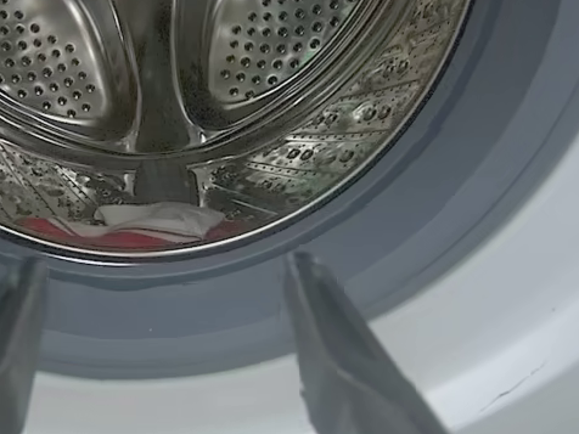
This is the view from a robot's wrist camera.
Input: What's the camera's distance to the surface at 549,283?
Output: Approximately 11.8 inches.
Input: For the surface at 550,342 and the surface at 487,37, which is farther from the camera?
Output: Farther: the surface at 550,342
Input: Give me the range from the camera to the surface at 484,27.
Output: I'd estimate 10.6 inches.
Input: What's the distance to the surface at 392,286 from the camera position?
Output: Looks like 11.1 inches.
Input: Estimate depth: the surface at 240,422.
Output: It's roughly 12.9 inches from the lens.
